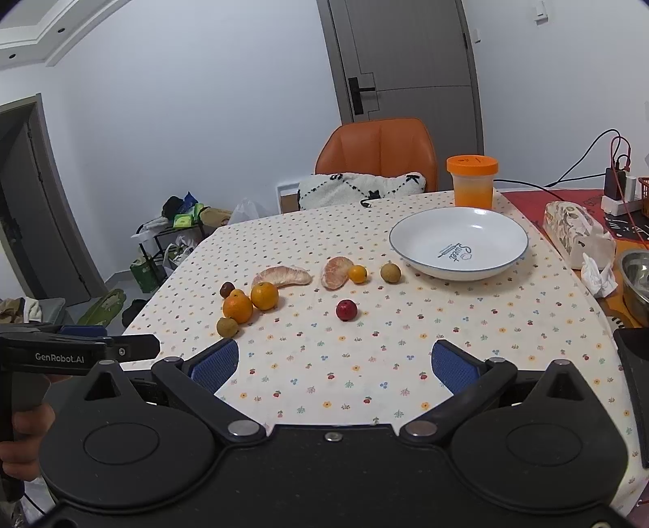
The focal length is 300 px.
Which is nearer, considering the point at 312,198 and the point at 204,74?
the point at 312,198

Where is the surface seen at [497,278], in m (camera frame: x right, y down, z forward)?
(0.213, 0.012, 0.355)

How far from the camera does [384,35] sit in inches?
53.28

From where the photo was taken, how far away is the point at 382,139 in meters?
1.045

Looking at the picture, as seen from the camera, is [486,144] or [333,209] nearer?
[333,209]

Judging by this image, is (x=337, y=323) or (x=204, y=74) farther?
(x=204, y=74)

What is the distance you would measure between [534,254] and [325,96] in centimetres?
160.3

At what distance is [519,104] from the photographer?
106.5cm

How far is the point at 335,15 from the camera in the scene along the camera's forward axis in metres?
1.301

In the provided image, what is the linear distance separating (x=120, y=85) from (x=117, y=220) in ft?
3.657

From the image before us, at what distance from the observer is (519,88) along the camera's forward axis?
1.008m

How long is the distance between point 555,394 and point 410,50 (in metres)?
1.891

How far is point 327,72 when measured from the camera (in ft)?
4.951

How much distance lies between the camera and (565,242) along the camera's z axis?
1.108 ft

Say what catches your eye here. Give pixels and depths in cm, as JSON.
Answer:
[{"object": "tissue pack", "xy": [575, 234], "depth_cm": 31.1}, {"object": "empty white bowl", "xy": [426, 244], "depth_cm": 45.1}, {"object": "small red fruit", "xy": [347, 310], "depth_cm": 34.3}, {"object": "orange-lidded jar", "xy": [472, 180], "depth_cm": 48.1}, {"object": "brown fruit", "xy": [391, 271], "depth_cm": 38.7}]

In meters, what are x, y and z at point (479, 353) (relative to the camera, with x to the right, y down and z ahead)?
(0.142, 0.082, 0.263)

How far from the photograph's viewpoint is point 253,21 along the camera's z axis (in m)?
1.334

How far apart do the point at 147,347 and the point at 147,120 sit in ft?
7.136
